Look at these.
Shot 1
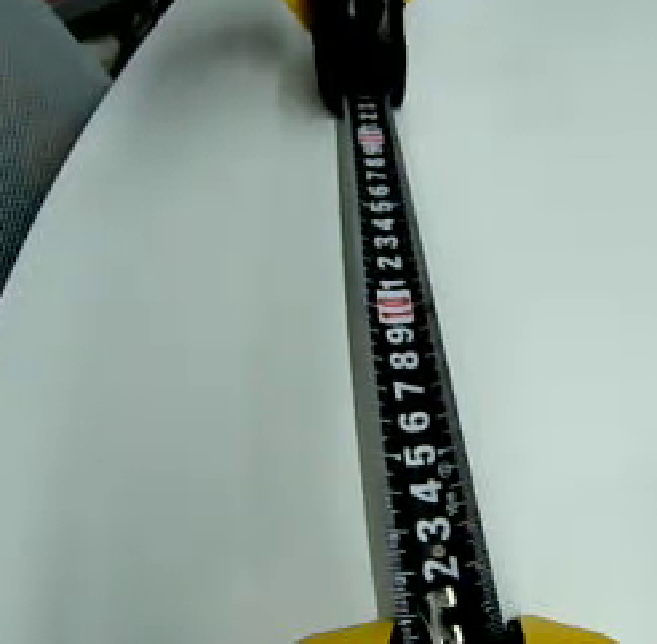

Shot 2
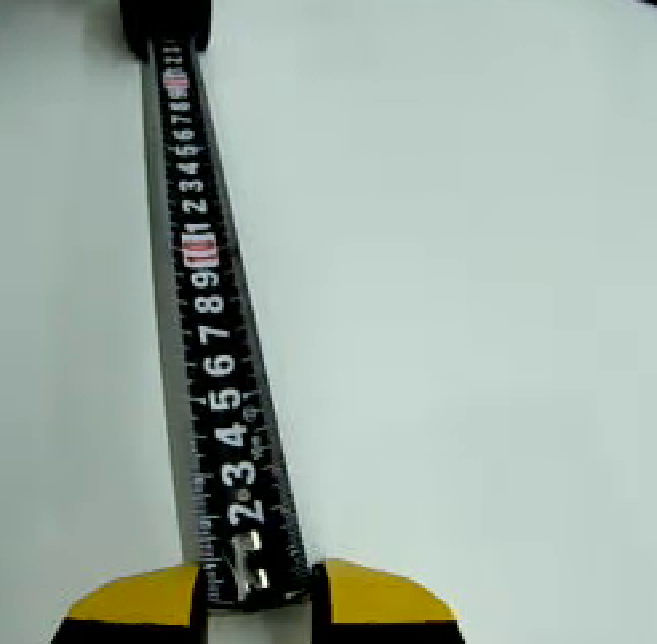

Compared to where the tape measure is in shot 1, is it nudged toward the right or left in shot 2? left
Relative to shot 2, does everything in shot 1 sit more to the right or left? right
